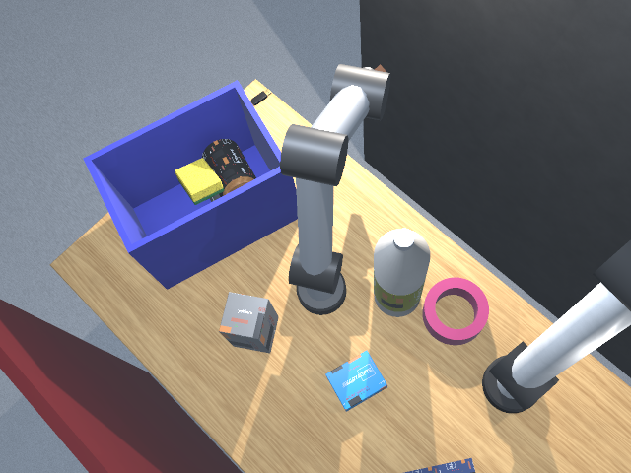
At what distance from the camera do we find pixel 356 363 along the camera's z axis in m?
1.200

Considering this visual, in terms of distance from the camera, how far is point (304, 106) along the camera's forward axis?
247.1cm

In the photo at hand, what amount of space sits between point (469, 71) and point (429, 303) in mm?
561

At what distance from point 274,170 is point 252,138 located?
0.259m

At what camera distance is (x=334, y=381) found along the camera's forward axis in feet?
3.909

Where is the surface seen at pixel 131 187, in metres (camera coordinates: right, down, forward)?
(-0.353, -0.094, 1.302)

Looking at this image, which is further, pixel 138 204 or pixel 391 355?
pixel 138 204

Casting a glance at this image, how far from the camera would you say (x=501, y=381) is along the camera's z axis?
3.532 feet

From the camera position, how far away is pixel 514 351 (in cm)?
106.2

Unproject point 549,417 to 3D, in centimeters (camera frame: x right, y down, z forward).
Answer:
(40.9, 31.6, 116.9)

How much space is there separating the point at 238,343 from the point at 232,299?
4.09 inches

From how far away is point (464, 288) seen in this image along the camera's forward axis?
1212 millimetres

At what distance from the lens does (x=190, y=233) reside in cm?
115.3

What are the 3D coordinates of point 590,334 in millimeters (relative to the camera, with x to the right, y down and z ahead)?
(334, 119, 814)

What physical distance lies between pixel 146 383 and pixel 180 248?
35.22 inches

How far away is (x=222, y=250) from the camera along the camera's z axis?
4.209 ft

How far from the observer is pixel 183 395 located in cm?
123.5

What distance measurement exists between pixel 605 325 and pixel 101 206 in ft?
6.451

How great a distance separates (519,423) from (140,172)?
823 mm
